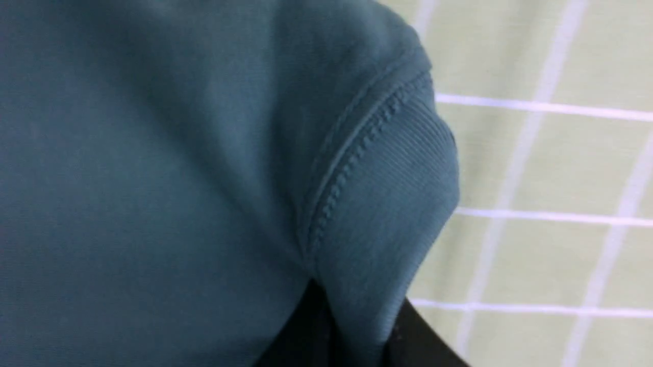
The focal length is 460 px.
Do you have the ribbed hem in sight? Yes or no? Yes.
